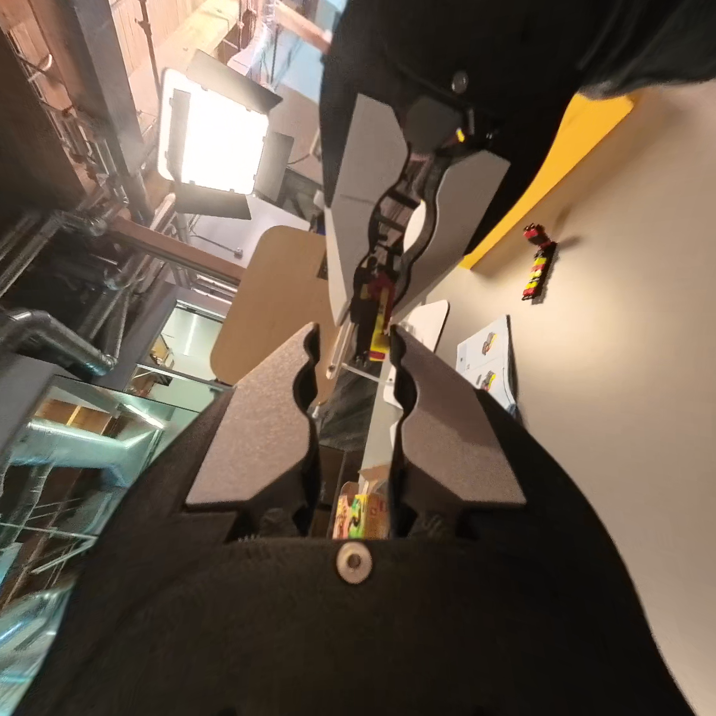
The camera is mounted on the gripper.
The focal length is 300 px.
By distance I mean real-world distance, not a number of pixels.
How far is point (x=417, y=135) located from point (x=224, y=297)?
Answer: about 525 centimeters
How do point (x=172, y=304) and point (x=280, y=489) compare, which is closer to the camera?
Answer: point (x=280, y=489)
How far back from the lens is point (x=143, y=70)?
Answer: about 312 centimeters
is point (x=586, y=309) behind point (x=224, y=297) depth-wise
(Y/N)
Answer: N
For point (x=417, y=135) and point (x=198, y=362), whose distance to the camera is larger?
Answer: point (x=198, y=362)
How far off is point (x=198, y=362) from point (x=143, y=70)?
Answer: about 346 centimeters
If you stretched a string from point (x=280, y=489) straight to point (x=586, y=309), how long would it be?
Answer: about 35 centimeters
